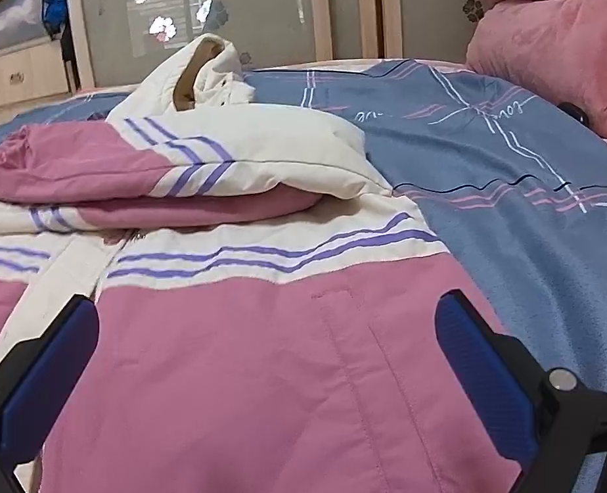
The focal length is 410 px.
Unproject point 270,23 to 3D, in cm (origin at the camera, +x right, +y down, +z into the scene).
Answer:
(-9.0, -65.8, 107.1)

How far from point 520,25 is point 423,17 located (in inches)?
19.13

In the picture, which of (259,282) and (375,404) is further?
(259,282)

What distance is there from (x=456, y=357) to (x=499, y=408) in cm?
2.7

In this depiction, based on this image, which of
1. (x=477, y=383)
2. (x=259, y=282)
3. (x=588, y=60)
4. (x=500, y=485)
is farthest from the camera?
(x=588, y=60)

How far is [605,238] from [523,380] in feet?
0.92

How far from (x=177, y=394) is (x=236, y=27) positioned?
1.14 meters

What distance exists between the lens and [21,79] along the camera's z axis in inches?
44.42

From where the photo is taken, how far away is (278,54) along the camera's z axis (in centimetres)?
112.5

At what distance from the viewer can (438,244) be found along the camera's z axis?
277 mm

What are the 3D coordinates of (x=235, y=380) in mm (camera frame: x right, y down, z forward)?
(-34, 71, 203)

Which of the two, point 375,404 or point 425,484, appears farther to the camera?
point 375,404

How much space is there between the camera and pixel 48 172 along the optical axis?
0.32 metres

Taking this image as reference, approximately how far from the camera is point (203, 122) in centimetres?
36.5

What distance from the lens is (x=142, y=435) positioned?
18.2 cm

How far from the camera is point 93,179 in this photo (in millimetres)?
317

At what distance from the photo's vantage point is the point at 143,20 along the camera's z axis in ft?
3.37

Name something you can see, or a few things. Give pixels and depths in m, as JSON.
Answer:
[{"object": "cream hood", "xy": [204, 68], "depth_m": 0.624}, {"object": "rolled pink quilt", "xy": [598, 34], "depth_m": 0.515}, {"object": "blue bedspread", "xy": [571, 226], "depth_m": 0.303}]
